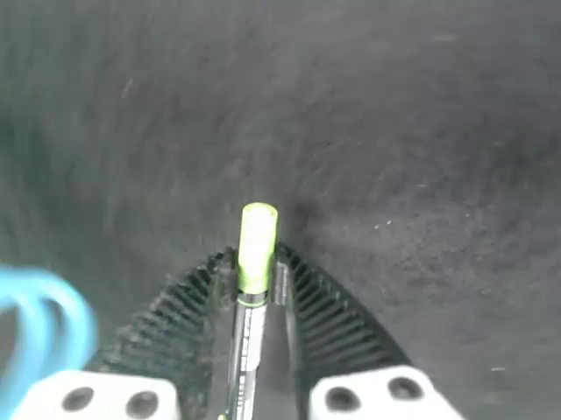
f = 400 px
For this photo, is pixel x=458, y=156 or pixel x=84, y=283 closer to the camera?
pixel x=458, y=156
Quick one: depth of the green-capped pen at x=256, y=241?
4.7 in
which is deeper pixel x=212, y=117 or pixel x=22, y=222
pixel x=22, y=222
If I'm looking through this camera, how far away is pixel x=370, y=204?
5.2 in
